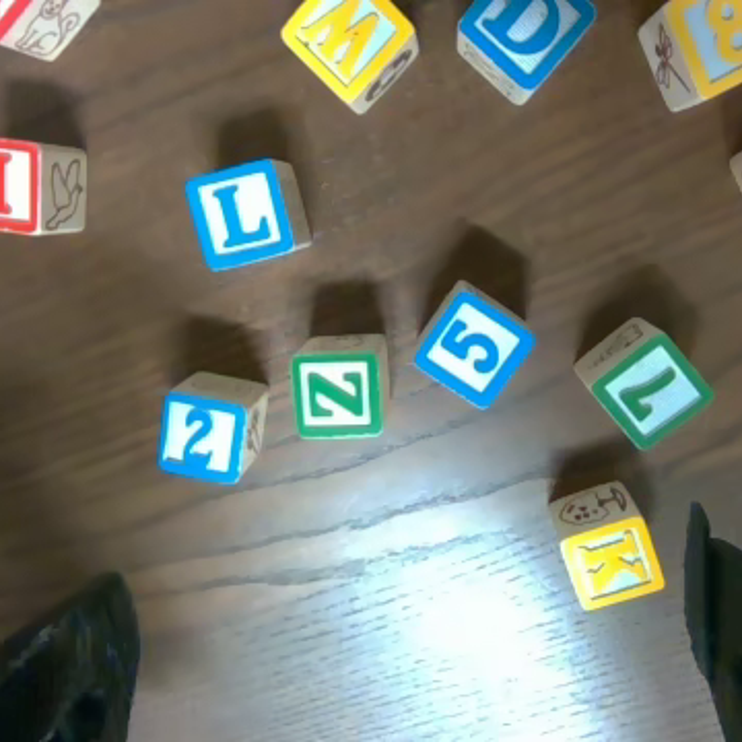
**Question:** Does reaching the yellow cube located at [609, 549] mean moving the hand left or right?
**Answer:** right

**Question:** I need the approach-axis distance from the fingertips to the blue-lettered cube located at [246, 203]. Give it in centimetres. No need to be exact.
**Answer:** approx. 14 centimetres

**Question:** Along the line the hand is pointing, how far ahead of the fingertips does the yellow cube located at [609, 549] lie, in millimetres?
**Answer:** approx. 113 millimetres

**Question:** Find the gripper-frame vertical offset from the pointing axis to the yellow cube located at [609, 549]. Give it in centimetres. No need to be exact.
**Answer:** down by 8 centimetres

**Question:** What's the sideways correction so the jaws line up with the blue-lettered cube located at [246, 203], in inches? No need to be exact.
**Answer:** left by 2 inches

